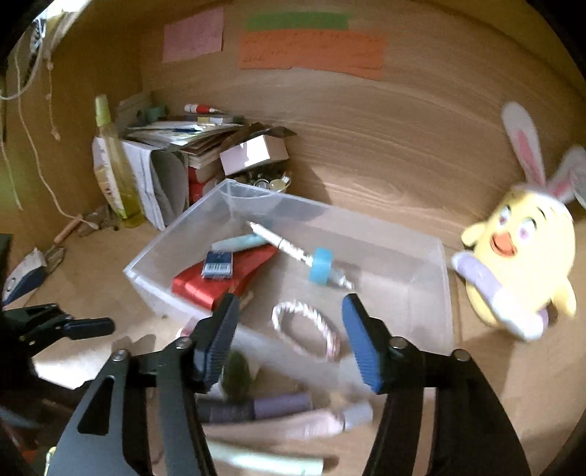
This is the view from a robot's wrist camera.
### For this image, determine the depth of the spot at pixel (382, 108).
It's roughly 234 mm from the lens.

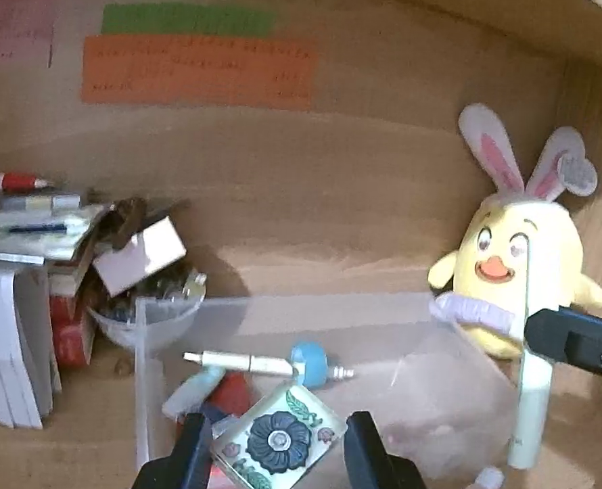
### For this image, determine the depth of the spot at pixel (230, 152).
It's roughly 382 mm from the lens.

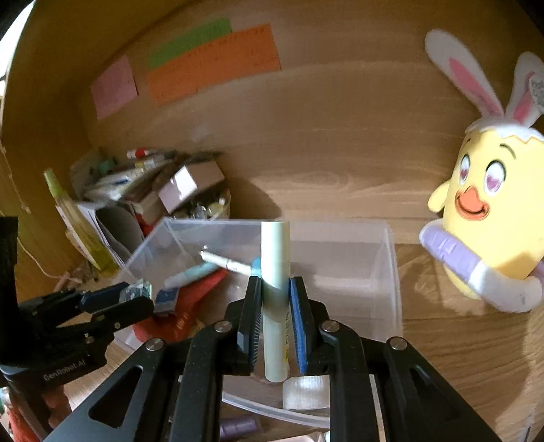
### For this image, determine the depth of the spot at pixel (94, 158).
It's roughly 359 mm from the lens.

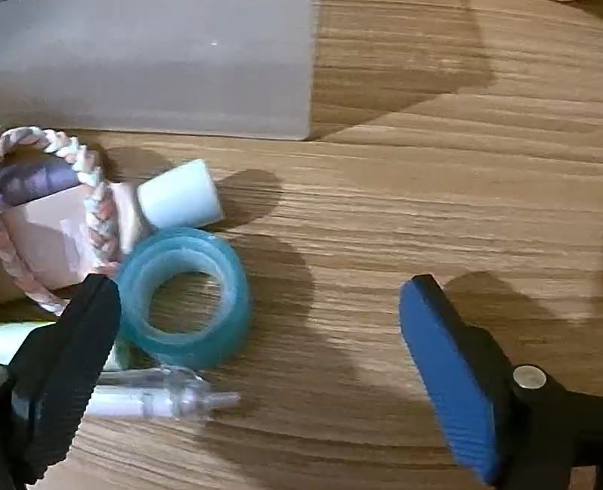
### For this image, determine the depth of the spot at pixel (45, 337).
It's roughly 82 mm from the lens.

